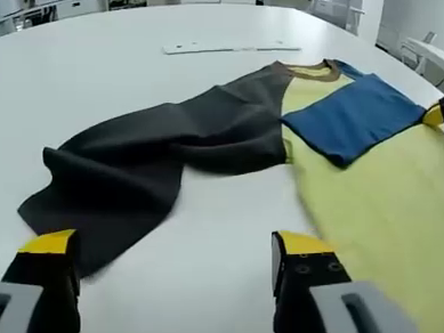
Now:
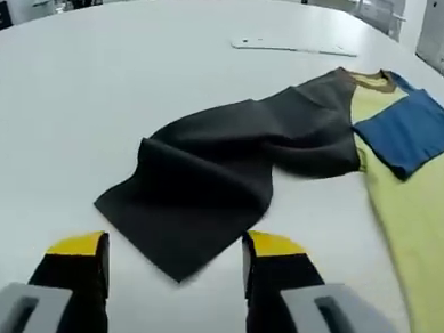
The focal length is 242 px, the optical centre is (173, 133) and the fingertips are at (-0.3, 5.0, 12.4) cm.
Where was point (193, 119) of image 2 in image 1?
[102, 126]
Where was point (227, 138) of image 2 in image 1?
[133, 142]
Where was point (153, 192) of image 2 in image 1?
[67, 199]
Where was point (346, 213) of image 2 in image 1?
[268, 208]
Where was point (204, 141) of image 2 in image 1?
[109, 148]
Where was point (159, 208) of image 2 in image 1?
[71, 212]
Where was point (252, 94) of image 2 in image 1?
[176, 98]
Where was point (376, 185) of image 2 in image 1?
[304, 176]
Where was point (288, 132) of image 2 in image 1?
[202, 131]
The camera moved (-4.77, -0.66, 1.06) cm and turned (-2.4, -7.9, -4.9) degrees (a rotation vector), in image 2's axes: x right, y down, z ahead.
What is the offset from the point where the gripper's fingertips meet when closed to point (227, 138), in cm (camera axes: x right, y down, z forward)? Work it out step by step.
Match in image 1: (133, 142)
Lens distortion: small
Without the rotation = (133, 142) rotated by (2.4, 7.9, 4.9) degrees = (167, 130)
Parallax in x = 167 - 227 = -60 px
Pixels from centre = 167 - 173 = -6 px
Depth = (focal length * move right - pixels from centre * move ahead) / parallax = (242 * (-4.77) - (-6) * 1.06) / (-60) = (-1154.34 - (-6.36)) / (-60) = -1147.98 / (-60) = 19.1 cm
Right of the camera ≈ 4.4 cm
Down from the camera ≈ 0.4 cm
From the fingertips = (right, down, depth) - fingertips = (4.4, 0.4, 19.1) - (-0.3, 5.0, 12.4) = (4.7, -4.6, 6.7) cm
If I closed now, would that point be between the fingertips? no
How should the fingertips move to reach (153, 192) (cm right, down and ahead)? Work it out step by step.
Match in image 1: (67, 199)
Lens distortion: too large to triangulate
Depth ≈ 16.9 cm
Right of the camera = (x - centre x) * depth / focal length = (153 - 173) * 16.9 / 242 = -1.4 cm
Down from the camera = (y - centre y) * depth / focal length = (192 - 133) * 16.9 / 242 = 4.1 cm
From the fingertips = (right, down, depth) - fingertips = (-1.4, 4.1, 16.9) - (-0.3, 5.0, 12.4) = (-1.1, -0.9, 4.5) cm
If I closed now, would that point be between the fingertips? no
